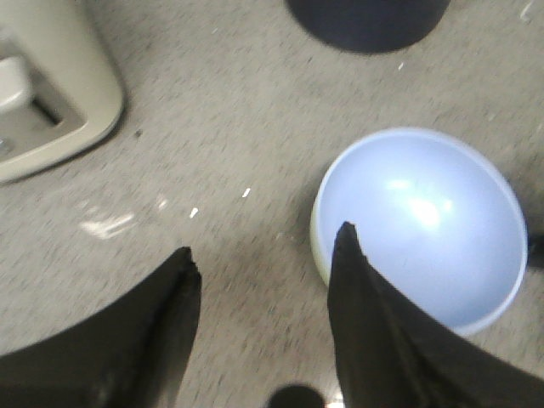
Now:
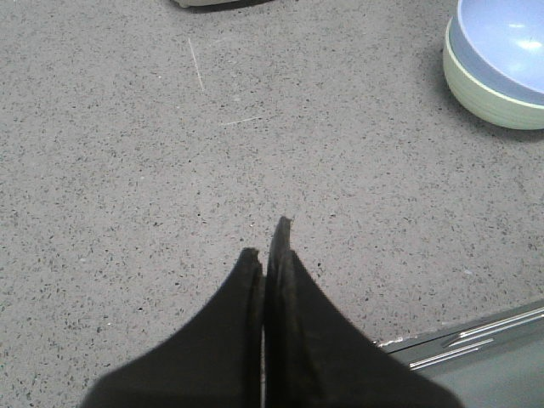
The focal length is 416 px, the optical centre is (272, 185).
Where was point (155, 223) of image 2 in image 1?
out of view
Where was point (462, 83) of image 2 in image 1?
hidden
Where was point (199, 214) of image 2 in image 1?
out of view
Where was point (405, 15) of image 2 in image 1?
[271, 140]
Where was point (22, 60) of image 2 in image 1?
out of view
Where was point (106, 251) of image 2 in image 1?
out of view
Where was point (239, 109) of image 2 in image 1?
hidden
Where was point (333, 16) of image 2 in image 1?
[186, 158]
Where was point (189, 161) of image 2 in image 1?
out of view
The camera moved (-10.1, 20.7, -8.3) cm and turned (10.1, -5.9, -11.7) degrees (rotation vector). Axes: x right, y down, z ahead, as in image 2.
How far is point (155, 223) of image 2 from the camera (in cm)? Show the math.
In image 1: out of view, so can't triangulate
Depth ~ 32.0 cm
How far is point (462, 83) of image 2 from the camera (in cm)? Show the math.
In image 1: hidden, so can't triangulate
Depth ~ 32.7 cm
